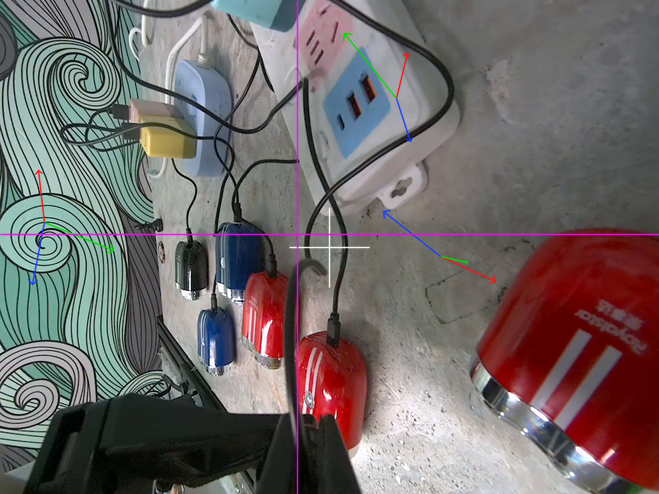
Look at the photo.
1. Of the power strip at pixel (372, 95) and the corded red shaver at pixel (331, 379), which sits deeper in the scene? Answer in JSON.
{"answer": "corded red shaver"}
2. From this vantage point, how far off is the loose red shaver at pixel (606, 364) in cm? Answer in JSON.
{"answer_cm": 9.2}
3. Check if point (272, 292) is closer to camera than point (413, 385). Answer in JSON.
{"answer": false}
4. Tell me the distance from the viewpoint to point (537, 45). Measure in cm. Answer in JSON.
{"answer_cm": 12.3}
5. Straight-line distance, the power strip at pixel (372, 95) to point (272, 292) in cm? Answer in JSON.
{"answer_cm": 15.1}
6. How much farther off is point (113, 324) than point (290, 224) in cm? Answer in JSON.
{"answer_cm": 39.0}
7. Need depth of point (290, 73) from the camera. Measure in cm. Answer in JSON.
{"answer_cm": 18.3}
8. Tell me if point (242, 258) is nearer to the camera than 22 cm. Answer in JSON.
{"answer": false}
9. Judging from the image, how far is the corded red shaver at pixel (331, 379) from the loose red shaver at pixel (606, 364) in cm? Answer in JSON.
{"answer_cm": 12.5}
